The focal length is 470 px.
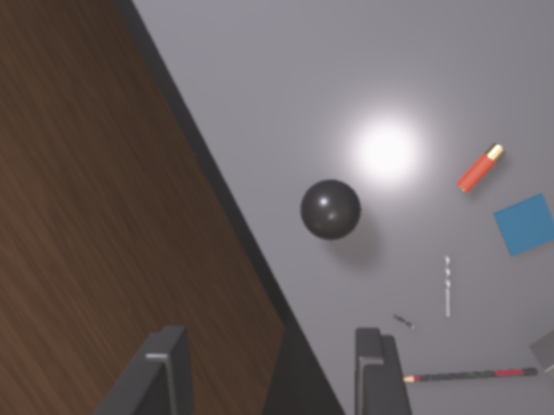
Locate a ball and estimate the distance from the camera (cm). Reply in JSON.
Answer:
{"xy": [330, 210], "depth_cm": 40.9}

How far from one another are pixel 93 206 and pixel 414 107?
0.64m

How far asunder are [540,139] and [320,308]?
27.0 centimetres

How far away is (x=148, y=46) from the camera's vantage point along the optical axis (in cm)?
134.4

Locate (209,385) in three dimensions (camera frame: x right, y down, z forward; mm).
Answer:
(-136, 361, 971)

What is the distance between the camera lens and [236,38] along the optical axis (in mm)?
438

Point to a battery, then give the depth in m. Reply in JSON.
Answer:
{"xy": [482, 168], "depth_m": 0.419}

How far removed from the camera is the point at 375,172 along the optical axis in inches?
17.71

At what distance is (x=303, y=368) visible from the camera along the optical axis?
1537mm

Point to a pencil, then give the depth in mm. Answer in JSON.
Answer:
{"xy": [472, 375], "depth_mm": 482}

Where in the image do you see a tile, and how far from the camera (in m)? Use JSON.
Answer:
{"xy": [527, 224], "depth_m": 0.436}

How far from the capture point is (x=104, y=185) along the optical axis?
3.046 ft

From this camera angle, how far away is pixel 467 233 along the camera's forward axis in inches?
17.75

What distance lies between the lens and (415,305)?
1.571 feet

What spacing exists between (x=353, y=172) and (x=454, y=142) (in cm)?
9.8

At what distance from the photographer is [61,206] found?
794 mm

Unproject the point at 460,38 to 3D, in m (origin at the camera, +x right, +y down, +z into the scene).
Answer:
(0.162, -0.149, 0.407)
